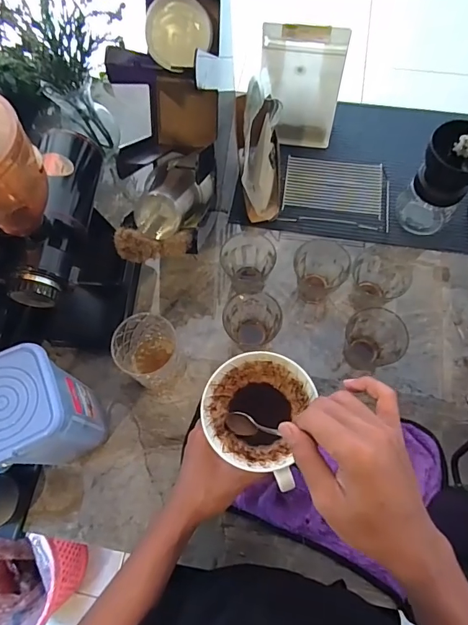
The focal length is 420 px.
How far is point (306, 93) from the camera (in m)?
0.665
